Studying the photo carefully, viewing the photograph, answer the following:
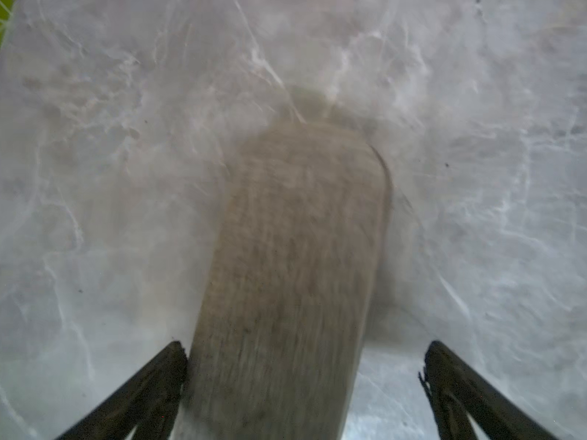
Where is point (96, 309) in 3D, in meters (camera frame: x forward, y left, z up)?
(0.129, 0.099, -0.042)

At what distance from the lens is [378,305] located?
0.115 metres

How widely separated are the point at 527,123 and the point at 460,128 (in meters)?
0.031

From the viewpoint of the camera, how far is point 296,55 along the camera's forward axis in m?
0.126

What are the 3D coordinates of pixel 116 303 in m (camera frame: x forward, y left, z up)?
(0.128, 0.088, -0.039)

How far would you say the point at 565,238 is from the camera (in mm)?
107

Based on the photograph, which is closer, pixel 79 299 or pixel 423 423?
pixel 423 423

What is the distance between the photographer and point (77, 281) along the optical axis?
0.431 feet

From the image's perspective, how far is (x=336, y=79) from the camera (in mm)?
123

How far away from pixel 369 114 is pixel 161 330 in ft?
0.469

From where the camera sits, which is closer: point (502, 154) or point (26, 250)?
point (502, 154)

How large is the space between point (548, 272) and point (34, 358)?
25.2cm

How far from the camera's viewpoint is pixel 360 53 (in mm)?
123

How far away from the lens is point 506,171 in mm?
112

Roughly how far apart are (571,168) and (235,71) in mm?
169

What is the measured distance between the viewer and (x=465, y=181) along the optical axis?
0.114 meters

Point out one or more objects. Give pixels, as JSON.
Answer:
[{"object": "tan woven oblong case", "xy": [298, 248]}]
